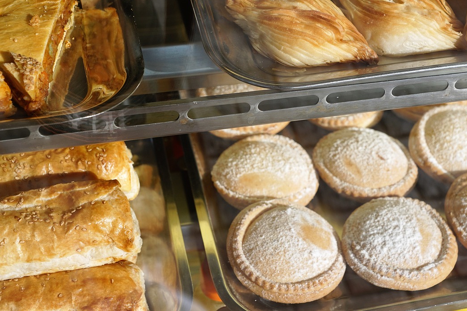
farther from camera (the puff pastry at [298, 27] vs the round tart at [398, 244]): the round tart
the round tart at [398, 244] width estimate: 4.2 in
